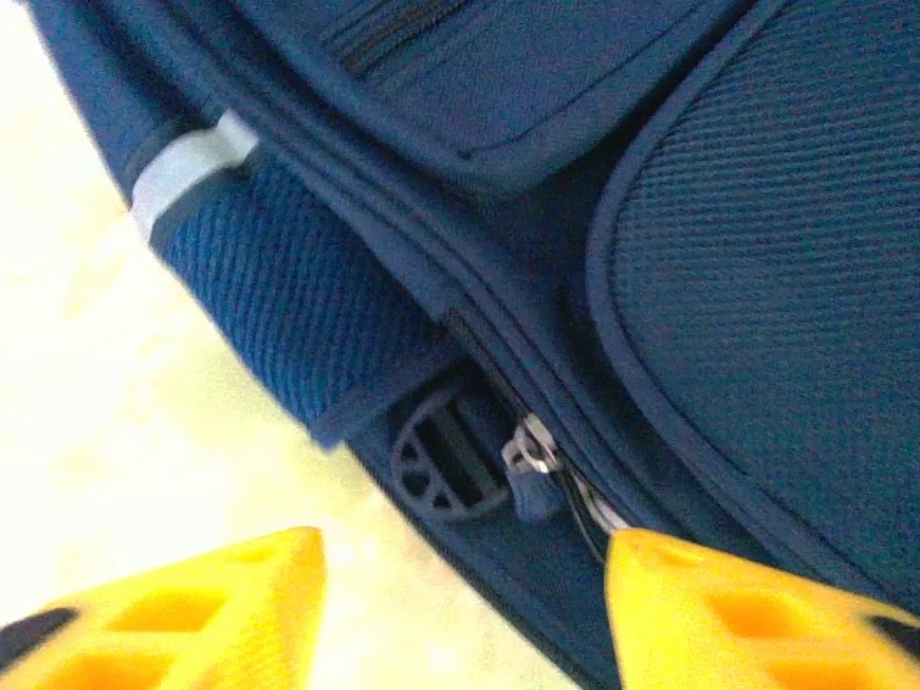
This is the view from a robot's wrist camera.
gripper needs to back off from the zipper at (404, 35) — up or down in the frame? down
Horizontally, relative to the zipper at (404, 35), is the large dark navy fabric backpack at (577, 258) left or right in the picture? right
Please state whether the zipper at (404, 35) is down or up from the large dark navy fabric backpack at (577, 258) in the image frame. up
